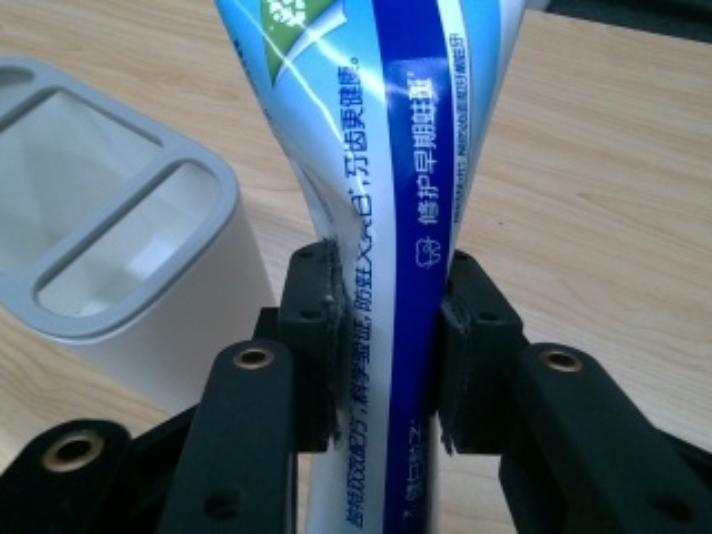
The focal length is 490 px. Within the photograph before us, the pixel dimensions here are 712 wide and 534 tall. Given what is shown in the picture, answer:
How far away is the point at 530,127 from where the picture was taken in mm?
315

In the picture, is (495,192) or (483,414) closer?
(483,414)

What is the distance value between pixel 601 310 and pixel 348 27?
223 millimetres

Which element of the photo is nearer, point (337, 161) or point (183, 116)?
point (337, 161)

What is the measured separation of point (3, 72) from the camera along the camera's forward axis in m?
0.20

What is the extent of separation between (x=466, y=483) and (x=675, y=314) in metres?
0.14

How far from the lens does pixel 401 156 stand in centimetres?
7.4

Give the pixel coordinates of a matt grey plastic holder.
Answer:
(58, 223)

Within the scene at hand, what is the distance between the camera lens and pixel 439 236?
0.08 m

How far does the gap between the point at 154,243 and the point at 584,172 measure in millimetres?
245

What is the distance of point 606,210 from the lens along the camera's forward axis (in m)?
0.28

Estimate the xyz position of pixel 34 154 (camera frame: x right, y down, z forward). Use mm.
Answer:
(-127, -44, 185)

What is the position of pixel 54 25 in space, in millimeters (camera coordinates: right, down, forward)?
(-264, -212, 411)

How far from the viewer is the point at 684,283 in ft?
0.83

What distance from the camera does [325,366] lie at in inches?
3.04

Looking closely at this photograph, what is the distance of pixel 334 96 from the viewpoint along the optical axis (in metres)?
0.07

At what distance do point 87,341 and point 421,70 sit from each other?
113 millimetres

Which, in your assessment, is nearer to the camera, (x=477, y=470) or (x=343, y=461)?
(x=343, y=461)
